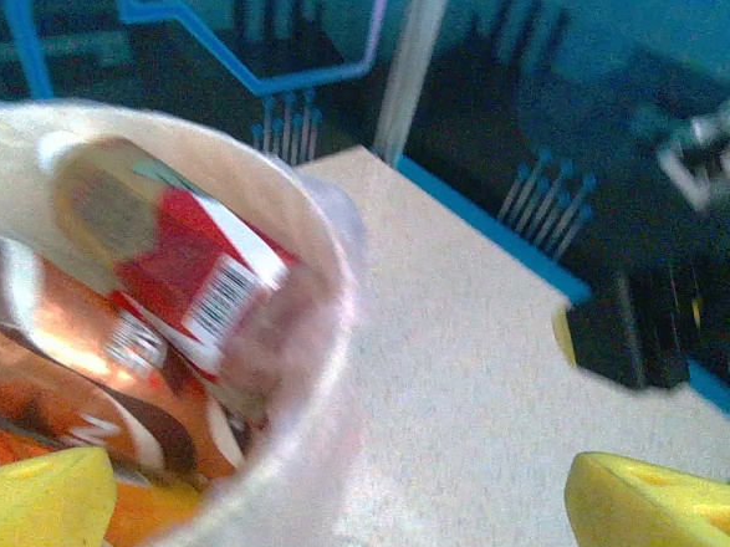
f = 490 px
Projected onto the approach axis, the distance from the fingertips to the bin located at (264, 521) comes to 0.041 meters.
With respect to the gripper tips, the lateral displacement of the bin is 0.025 meters to the left.
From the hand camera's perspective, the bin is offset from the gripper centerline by 0.067 meters down.
